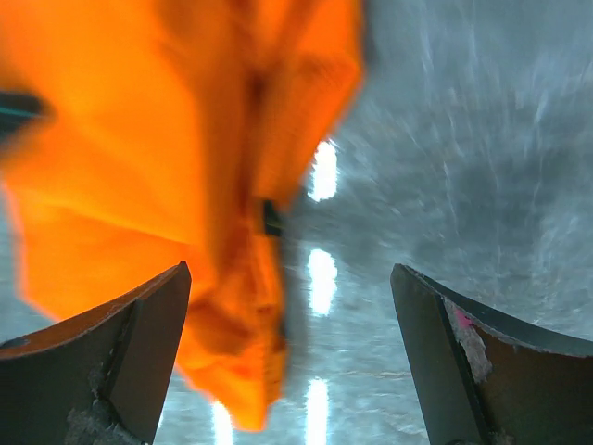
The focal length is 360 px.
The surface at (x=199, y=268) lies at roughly 186 mm from the camera.
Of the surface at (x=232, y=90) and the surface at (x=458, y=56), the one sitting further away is the surface at (x=232, y=90).
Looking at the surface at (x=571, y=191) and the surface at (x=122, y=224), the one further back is the surface at (x=122, y=224).
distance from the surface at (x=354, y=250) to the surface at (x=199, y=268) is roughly 79 mm
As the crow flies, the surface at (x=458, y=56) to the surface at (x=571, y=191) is 66 mm.
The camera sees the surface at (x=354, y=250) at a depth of 174 mm.
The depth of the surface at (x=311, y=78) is 153 mm.
